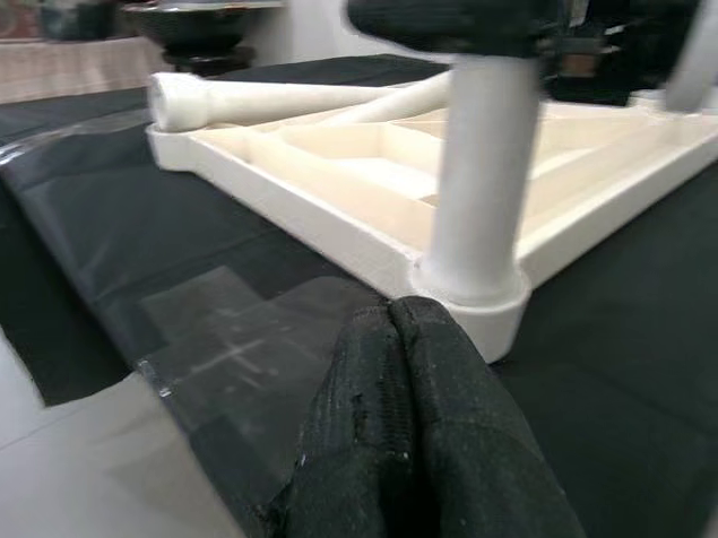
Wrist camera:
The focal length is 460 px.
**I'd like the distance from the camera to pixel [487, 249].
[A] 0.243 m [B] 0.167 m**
B

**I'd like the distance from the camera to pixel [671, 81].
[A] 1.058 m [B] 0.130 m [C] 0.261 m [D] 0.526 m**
B

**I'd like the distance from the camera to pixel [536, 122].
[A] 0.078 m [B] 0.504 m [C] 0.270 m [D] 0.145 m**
D

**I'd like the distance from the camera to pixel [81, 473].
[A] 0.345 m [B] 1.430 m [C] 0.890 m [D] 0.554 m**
C

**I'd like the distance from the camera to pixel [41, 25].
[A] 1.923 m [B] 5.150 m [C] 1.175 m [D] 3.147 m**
C

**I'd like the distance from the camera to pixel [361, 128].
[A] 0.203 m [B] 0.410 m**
B

